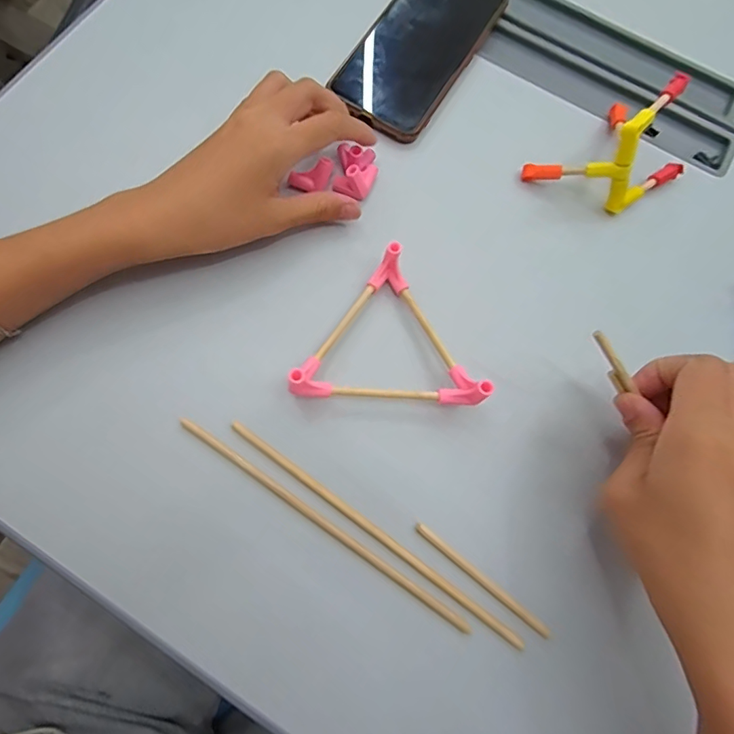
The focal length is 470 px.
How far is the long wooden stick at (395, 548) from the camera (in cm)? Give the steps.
Opposite edges: (231, 423), (523, 647)
True span ≈ 20.2 cm
Apparent span = sqrt((523 - 231)^2 + (647 - 423)^2) = 368 px
Depth = focal length * true span / apparent span = 470 * 20.2 / 368 = 25.8 cm
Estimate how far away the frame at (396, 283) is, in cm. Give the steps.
Opposite edges: (288, 385), (494, 386)
True span ≈ 12.0 cm
Apparent span = sqrt((494 - 288)^2 + (386 - 385)^2) = 206 px
Depth = focal length * true span / apparent span = 470 * 12.0 / 206 = 27.4 cm
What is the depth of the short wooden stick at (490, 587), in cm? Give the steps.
Opposite edges: (416, 524), (549, 636)
True span ≈ 9.5 cm
Apparent span = sqrt((549 - 416)^2 + (636 - 524)^2) = 174 px
Depth = focal length * true span / apparent span = 470 * 9.5 / 174 = 25.7 cm
